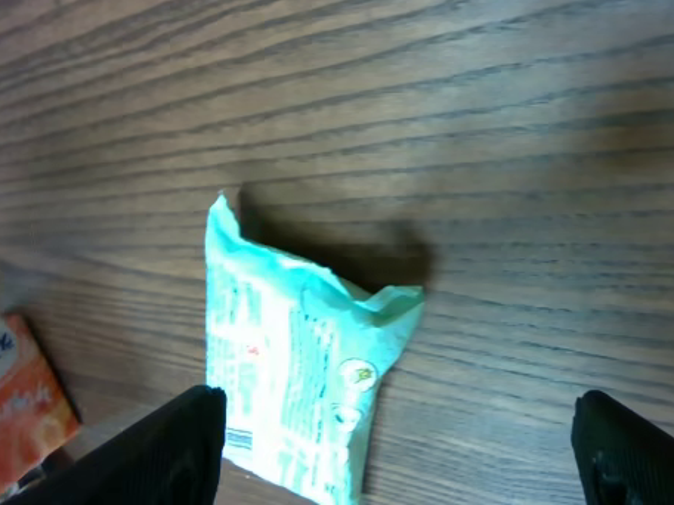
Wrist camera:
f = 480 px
### To nest the orange tissue pack onto the packet at (306, 337), which horizontal direction must the orange tissue pack move as the camera sees it: right or left?
right

### Does the left side of the frame lie nearer to the orange tissue pack than the right side does?
yes

